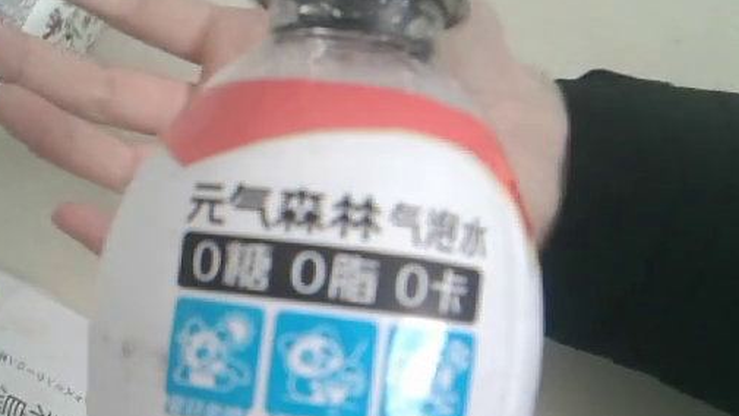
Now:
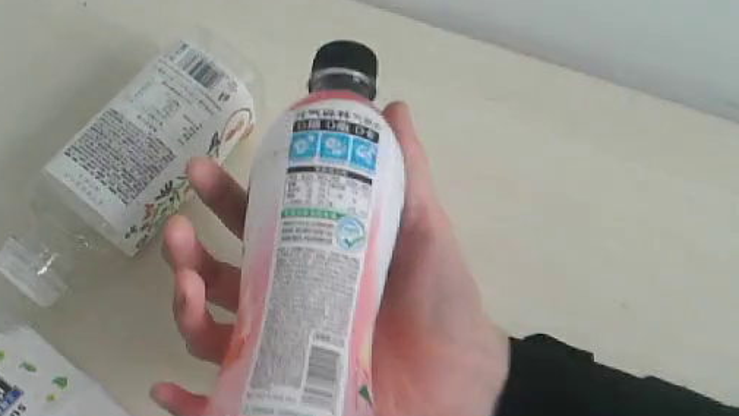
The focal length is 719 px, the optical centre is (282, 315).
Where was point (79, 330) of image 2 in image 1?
[10, 232]
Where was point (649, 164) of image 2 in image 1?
out of view
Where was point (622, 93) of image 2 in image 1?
out of view
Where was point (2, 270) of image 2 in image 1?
out of view
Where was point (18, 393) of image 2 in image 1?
out of view
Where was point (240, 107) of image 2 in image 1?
out of view
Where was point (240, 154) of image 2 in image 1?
out of view
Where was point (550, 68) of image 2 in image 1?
out of view
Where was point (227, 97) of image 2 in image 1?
out of view
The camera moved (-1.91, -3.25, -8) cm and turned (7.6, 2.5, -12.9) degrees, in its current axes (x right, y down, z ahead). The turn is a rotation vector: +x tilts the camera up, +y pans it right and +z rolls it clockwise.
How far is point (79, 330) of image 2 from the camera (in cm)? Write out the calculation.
In image 1: (10, 232)
Lens distortion: small
Corrected for the turn = (10, 232) rotated by (-7.6, -2.5, 12.9) degrees = (-8, 264)
Disparity in x = -8 - 79 = -87 px
Pixels from centre = -8 - 282 = -290 px
Depth = (focal length · move right - pixels from centre · move ahead) / disparity = (719 · (-1.91) - (-290) · (-8)) / (-87) = (-1373.29 - 2320) / (-87) = -3693.29 / (-87) = 42.5 cm
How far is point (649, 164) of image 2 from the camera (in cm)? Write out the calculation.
In image 1: out of view, so can't triangulate
Depth by eye ≈ 45.8 cm
